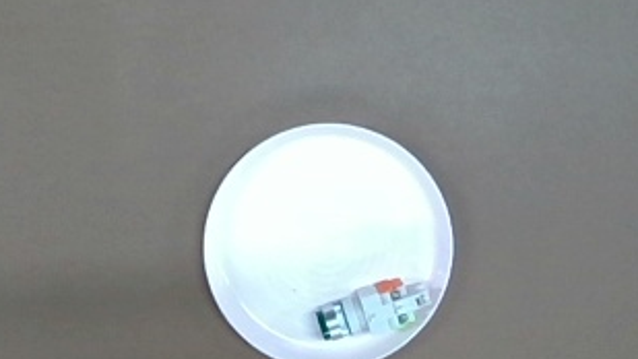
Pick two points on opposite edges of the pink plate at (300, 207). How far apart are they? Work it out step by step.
Real span ≈ 18.6 cm
Edges: (203, 247), (453, 247)
Span in pixels = 453 − 203 = 250 px
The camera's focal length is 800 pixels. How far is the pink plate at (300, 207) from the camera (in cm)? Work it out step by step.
Distance from the camera = focal length × real span ÷ span in pixels = 800 × 18.6 ÷ 250 = 59.5 cm
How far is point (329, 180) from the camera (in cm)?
59.6
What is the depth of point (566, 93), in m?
0.589
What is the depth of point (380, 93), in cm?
59.4
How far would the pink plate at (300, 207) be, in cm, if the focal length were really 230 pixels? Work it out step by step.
Distance from the camera = focal length × real span ÷ span in pixels = 230 × 18.6 ÷ 250 = 17.1 cm
